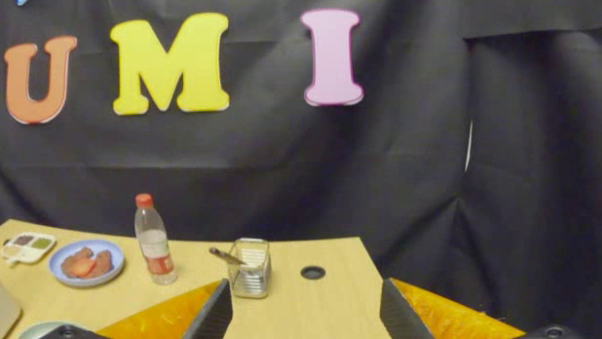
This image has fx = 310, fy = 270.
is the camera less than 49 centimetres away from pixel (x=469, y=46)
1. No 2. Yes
1
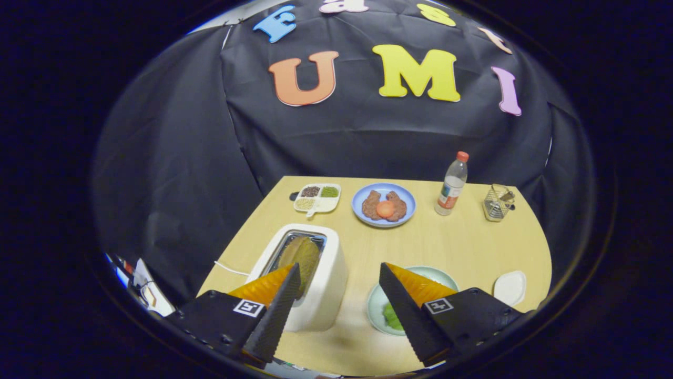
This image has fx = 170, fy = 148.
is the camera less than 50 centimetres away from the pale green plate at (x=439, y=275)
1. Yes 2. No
1
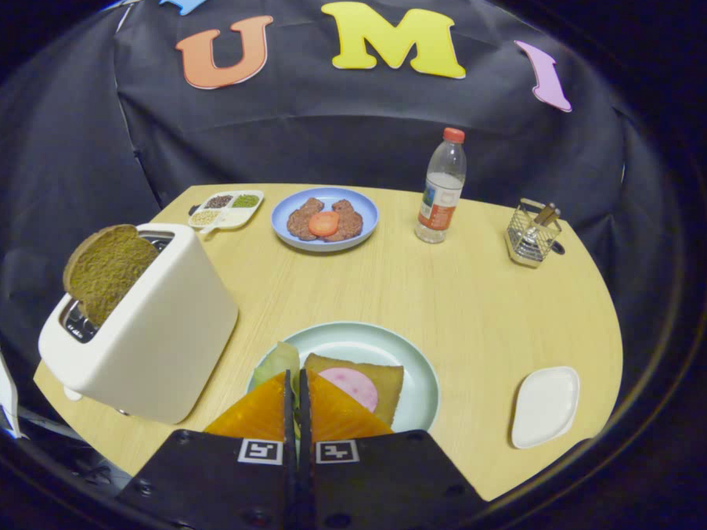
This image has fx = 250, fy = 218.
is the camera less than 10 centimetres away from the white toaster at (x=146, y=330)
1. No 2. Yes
1
